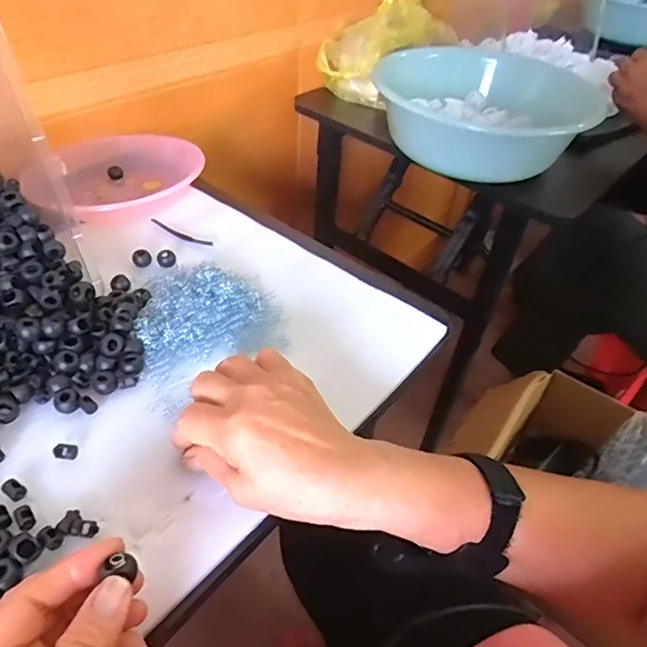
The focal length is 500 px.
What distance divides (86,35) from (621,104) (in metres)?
0.726

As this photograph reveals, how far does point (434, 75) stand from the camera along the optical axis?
73.1 centimetres

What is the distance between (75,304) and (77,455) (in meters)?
0.128

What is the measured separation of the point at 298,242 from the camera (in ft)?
1.695

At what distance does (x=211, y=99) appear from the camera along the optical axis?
77.3cm

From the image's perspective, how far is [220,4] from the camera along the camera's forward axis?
0.704 meters

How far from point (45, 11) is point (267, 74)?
361mm

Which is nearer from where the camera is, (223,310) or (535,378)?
(223,310)

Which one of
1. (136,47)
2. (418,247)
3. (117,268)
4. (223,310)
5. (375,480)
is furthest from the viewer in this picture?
(418,247)

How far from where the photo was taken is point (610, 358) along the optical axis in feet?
3.620

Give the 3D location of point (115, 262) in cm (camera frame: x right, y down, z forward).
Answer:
(-19.9, -5.8, 48.3)

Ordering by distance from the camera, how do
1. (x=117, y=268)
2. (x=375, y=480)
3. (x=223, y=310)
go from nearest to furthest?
(x=375, y=480) → (x=223, y=310) → (x=117, y=268)

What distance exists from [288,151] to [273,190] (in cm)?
7.4

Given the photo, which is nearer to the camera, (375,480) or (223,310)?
(375,480)

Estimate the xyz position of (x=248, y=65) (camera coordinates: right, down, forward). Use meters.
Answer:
(-0.116, -0.399, 0.781)

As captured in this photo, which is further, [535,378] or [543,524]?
[535,378]

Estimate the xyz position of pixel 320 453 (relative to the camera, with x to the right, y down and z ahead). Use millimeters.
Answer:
(-2, 75, 290)

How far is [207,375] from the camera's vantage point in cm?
33.1

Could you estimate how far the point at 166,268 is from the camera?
485 millimetres

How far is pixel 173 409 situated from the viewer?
372mm

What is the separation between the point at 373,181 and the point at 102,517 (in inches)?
39.80

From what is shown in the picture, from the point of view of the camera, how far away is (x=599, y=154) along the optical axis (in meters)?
0.800

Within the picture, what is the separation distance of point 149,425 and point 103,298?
0.447 feet
